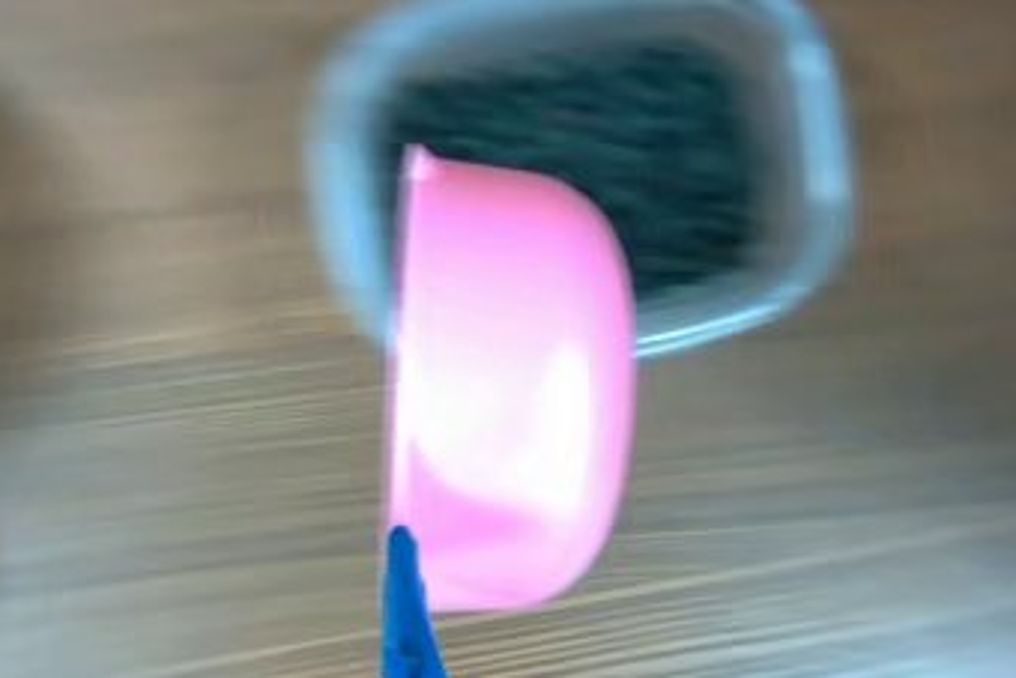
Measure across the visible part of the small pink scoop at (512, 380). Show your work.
Real size ≈ 6.2 cm
Opposite edges: (501, 608), (523, 175)
Apparent size = √((523 - 501)² + (608 - 175)²) = 434 px
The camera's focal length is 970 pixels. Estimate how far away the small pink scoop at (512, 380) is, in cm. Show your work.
Depth = focal length × real size / apparent size = 970 × 6.2 / 434 = 13.9 cm
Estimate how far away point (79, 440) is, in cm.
36.5
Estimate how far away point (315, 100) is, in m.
0.364
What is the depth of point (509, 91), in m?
0.323
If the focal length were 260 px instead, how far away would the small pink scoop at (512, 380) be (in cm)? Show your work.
Depth = focal length × real size / apparent size = 260 × 6.2 / 434 = 3.7 cm
